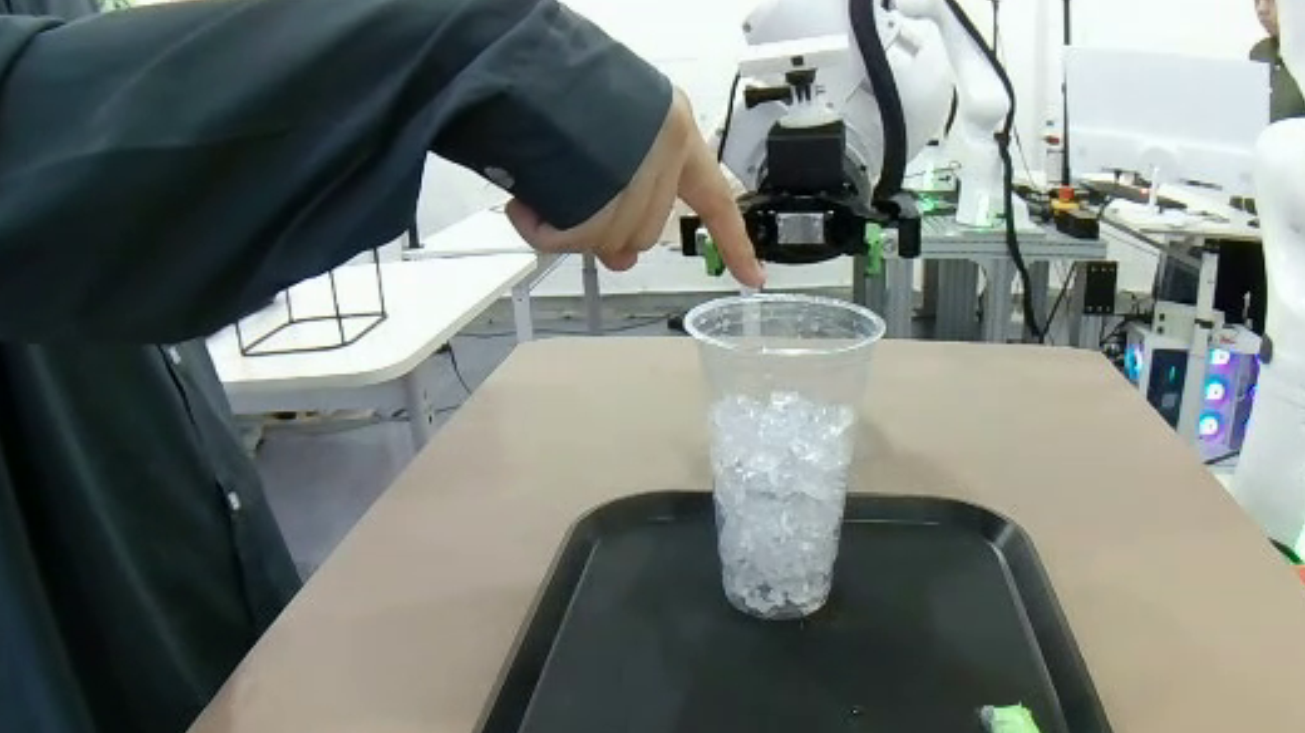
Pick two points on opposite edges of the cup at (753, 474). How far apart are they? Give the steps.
Real size ≈ 15.6 cm
Edges: (728, 600), (791, 295)
Size in the image = √((791 − 728)² + (600 − 295)²) = 311 px
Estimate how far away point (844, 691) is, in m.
0.40
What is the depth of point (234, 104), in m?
0.27
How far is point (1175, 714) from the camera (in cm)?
37.2
